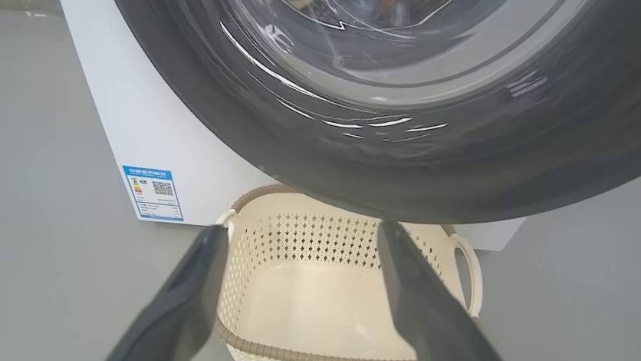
How far off is the spot at pixel (330, 240) from whoever took this picture (mm)? Number only.
542

How far back from the lens is the spot at pixel (202, 215) (mm)? Number only.
552

what is distance of the blue energy sticker seen at (154, 191) to the camera
In mm, please. Number only.
523

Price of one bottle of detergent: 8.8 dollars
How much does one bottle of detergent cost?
8.8 dollars

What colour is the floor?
Grey

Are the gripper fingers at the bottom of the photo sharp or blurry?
Somewhat blurry

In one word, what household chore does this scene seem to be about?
Laundry

Is it the basket seen at (322, 327) or the spot at pixel (509, 261) that's farther from the camera?
spot at pixel (509, 261)

